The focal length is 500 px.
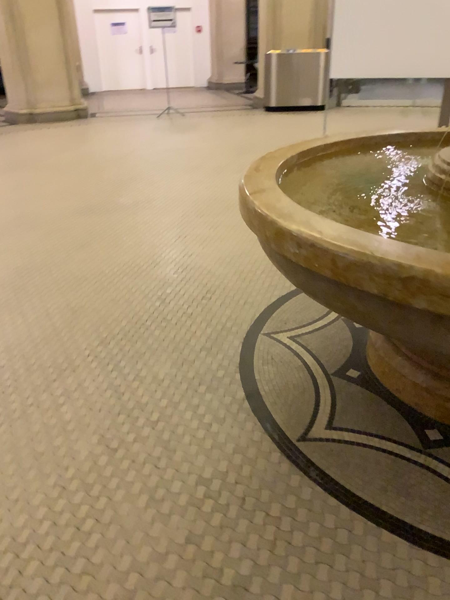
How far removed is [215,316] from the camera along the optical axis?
251cm

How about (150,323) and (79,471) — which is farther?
(150,323)

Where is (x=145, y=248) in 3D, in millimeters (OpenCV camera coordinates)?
(-535, -306, 3369)

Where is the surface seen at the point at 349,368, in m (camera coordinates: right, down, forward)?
(0.53, 0.31, 2.09)

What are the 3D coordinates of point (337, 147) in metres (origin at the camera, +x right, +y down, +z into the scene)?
(0.53, -0.68, 2.33)

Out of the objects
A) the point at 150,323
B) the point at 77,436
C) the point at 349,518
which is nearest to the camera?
the point at 349,518

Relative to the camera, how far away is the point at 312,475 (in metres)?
1.57

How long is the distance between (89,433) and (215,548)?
65 cm

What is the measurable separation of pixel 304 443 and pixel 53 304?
62.9 inches

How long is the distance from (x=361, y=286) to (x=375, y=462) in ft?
2.42

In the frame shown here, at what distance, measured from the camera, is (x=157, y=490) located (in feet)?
5.07

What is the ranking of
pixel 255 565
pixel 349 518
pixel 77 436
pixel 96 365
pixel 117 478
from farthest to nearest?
1. pixel 96 365
2. pixel 77 436
3. pixel 117 478
4. pixel 349 518
5. pixel 255 565

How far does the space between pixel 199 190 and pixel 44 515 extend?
3.56 meters

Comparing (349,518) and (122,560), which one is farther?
(349,518)

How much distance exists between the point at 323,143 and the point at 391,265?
1359 millimetres

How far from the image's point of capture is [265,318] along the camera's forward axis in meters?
2.37

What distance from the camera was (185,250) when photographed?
10.9 ft

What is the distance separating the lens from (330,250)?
3.96 ft

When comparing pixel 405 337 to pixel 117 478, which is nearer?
pixel 405 337

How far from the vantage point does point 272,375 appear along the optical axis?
206 centimetres

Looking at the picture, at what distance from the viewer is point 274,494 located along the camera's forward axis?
1.51 metres

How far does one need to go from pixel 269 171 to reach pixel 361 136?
2.67 feet

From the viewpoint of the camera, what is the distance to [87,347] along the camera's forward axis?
2.28 m
